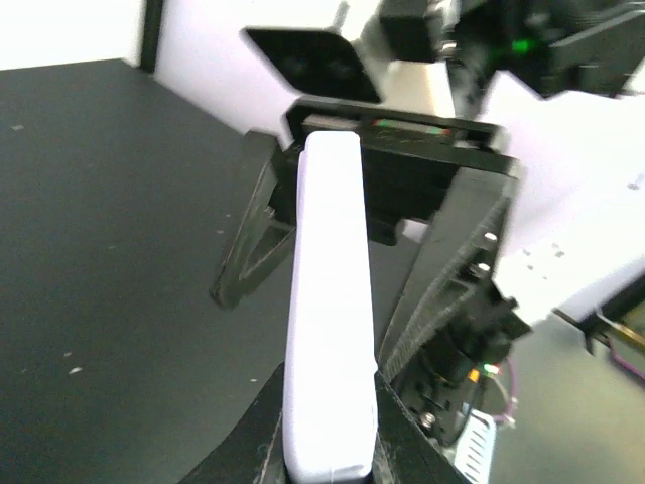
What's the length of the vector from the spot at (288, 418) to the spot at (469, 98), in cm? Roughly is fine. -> About 19 cm
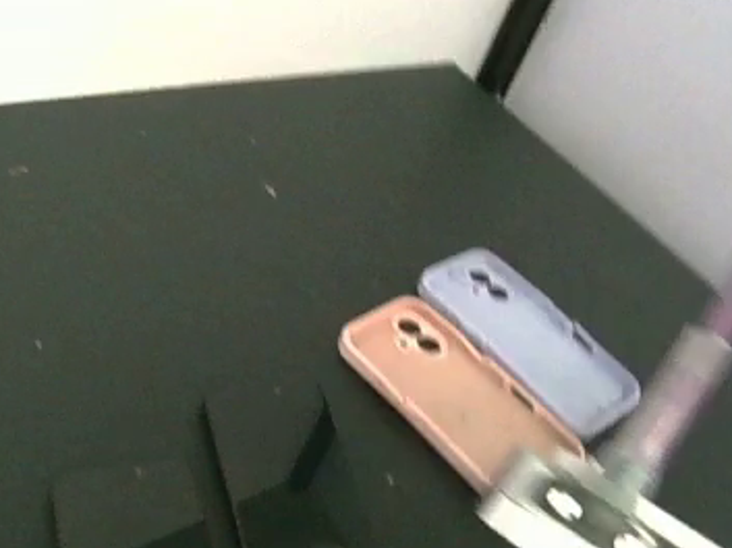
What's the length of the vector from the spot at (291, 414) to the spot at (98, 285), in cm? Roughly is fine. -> About 14 cm
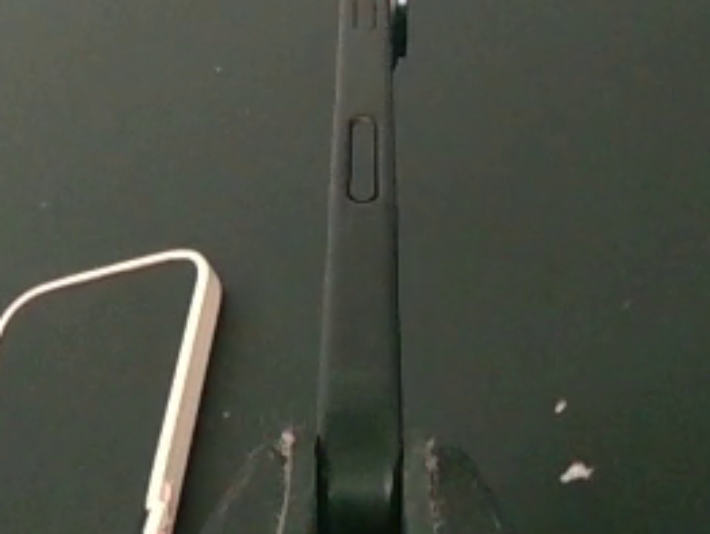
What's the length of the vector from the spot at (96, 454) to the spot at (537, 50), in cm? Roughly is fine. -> About 19 cm
